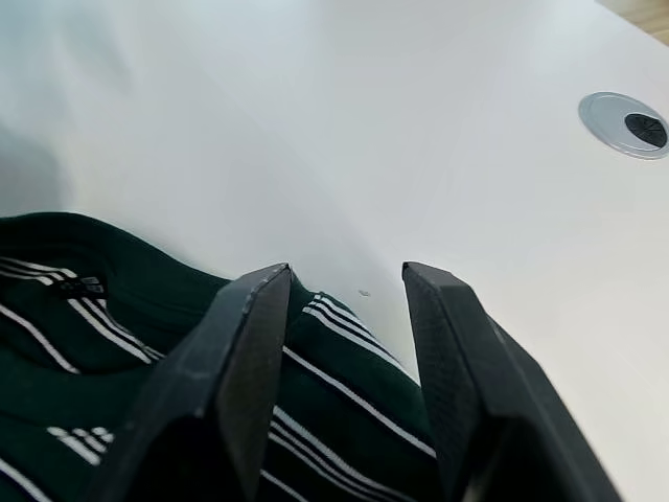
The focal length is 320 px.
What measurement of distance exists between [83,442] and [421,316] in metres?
0.123

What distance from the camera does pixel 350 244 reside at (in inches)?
6.13

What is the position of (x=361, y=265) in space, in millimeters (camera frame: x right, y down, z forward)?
(11, -1, 150)

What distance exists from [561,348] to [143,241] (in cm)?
19.1

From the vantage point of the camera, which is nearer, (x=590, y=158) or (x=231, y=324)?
(x=231, y=324)

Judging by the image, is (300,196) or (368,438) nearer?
(368,438)

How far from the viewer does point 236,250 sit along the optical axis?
0.497 feet

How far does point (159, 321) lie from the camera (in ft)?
0.440

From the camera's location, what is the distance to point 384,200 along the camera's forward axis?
16.9 cm

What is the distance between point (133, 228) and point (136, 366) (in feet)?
0.223

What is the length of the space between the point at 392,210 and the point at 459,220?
0.113 feet

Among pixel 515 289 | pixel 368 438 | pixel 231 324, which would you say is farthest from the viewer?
pixel 515 289

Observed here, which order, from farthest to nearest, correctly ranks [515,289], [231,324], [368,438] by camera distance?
[515,289], [368,438], [231,324]

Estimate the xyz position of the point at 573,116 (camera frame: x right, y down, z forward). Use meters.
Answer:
(0.153, -0.097, 0.206)

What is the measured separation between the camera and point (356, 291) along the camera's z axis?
142 millimetres

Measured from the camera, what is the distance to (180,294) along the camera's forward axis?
0.140 metres

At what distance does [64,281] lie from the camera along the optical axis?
0.139 meters

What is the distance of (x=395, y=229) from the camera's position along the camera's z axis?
161mm

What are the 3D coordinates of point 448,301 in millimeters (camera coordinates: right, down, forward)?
(24, 8, 69)

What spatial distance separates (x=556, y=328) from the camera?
13.8cm

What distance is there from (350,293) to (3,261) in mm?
160

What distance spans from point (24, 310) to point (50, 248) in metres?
0.029

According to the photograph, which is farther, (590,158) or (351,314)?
(590,158)
